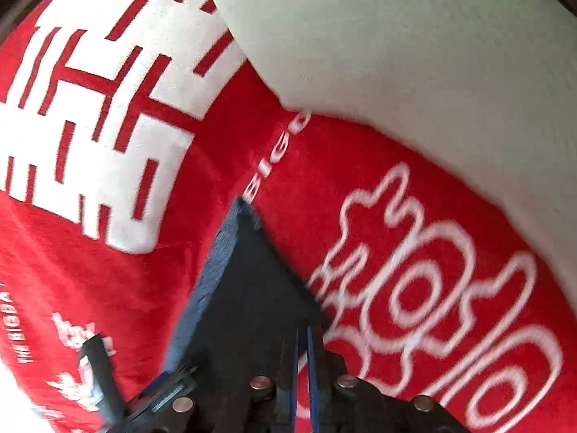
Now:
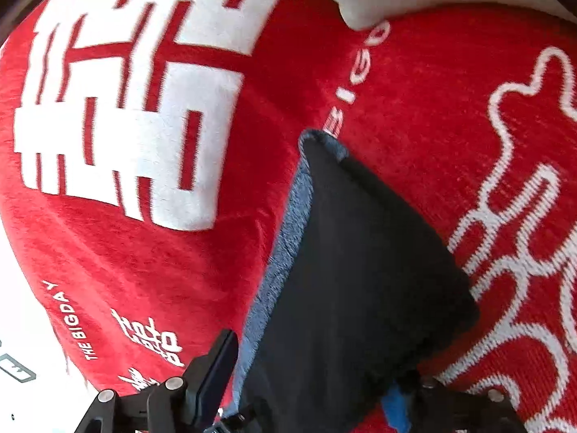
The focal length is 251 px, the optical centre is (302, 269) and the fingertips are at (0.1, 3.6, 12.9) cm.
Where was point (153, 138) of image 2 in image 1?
[117, 175]
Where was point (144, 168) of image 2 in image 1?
[106, 198]
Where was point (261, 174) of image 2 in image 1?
[193, 215]
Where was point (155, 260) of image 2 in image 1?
[101, 273]
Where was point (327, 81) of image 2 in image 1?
[253, 150]
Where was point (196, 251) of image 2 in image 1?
[136, 270]
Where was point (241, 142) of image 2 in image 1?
[184, 188]
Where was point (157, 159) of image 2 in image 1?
[117, 192]
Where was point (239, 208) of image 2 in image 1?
[174, 239]
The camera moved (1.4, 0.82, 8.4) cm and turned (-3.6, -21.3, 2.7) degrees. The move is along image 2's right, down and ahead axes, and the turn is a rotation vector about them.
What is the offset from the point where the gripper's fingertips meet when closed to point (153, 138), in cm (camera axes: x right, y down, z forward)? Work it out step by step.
Match in image 1: (117, 175)
Lens distortion: too large to triangulate
Depth by eye ~ 17.2 cm
Right of the camera ~ -13.3 cm
Down from the camera ~ -11.7 cm
From the fingertips = (right, down, depth) - fingertips = (-13.3, -11.7, 17.2) - (0.1, 3.6, 12.9) = (-13.4, -15.3, 4.3) cm
Between the fingers? no
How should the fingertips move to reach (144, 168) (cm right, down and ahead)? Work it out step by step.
Match in image 1: (106, 198)
Lens distortion: too large to triangulate
Depth by eye ~ 19.0 cm
Right of the camera ~ -15.1 cm
Down from the camera ~ -9.6 cm
From the fingertips = (right, down, depth) - fingertips = (-15.1, -9.6, 19.0) - (0.1, 3.6, 12.9) = (-15.2, -13.2, 6.1) cm
Between the fingers? no
